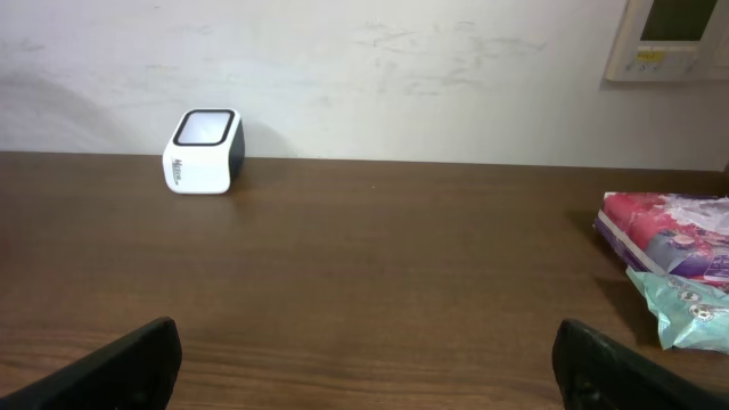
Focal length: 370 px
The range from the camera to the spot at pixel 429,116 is 0.598 m.
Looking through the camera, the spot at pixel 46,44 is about 0.575 m away.
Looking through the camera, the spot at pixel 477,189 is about 0.550 m away.
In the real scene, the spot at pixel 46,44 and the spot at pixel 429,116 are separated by 0.616 m, point to point.
